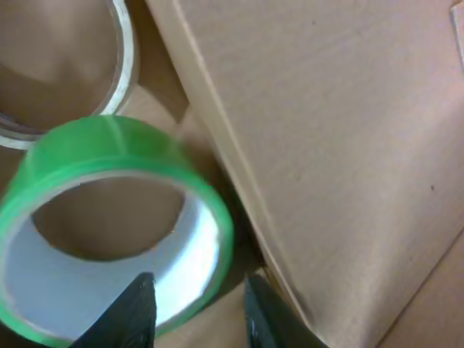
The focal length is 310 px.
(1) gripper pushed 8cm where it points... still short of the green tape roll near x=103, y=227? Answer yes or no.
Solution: No
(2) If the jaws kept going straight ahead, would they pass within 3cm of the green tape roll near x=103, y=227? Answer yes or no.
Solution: No
